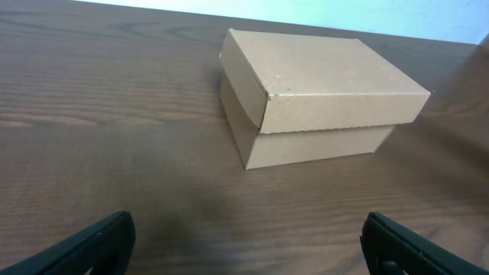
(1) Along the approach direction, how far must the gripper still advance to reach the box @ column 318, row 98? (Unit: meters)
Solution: Approx. 0.142 m.
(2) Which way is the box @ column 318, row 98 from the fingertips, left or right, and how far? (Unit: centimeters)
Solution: 6.4 cm right.
